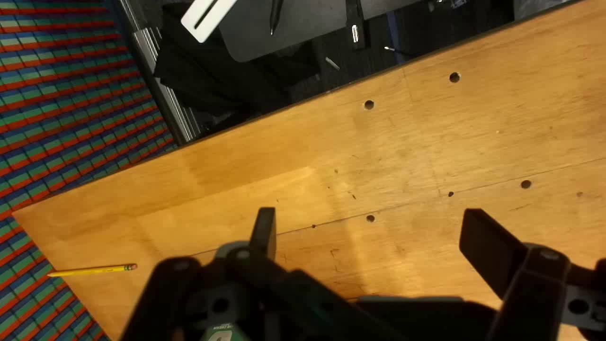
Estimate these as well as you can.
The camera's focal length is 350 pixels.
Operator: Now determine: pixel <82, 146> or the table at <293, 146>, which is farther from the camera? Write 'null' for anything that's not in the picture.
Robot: Pixel <82, 146>
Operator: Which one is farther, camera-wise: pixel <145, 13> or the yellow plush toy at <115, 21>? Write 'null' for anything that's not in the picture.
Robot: null
